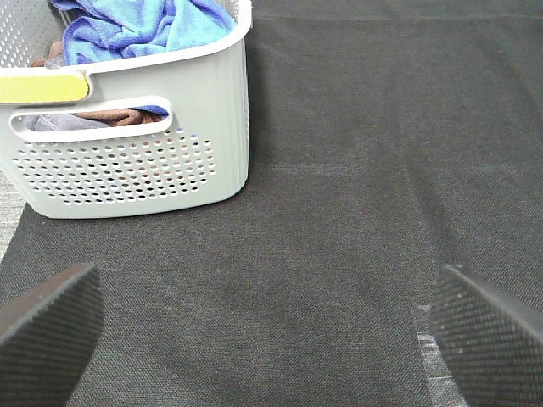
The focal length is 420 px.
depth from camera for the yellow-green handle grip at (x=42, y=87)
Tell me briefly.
Approximately 28.9 cm.
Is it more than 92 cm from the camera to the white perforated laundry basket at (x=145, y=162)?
no
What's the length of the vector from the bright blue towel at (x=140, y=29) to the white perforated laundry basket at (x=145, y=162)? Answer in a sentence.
I'd say 21.9 cm.
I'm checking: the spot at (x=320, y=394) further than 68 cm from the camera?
no
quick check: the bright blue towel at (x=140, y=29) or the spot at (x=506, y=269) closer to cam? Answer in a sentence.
The spot at (x=506, y=269) is nearer.
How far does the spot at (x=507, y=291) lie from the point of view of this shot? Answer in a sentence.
It's about 37.9 cm away.
